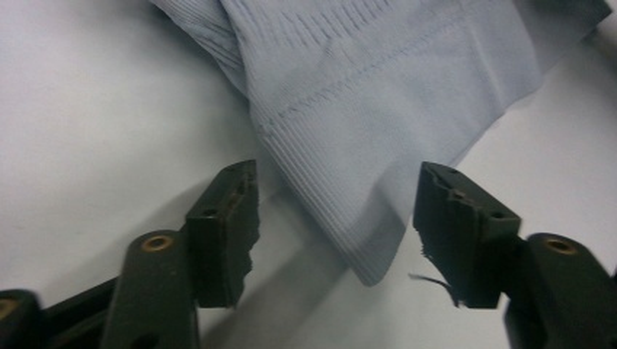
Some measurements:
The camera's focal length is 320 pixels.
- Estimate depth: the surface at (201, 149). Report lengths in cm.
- about 12.1 cm
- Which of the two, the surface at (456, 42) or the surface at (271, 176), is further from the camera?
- the surface at (456, 42)
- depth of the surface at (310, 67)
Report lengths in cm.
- about 11.0 cm
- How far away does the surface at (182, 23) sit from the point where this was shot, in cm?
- about 10.7 cm
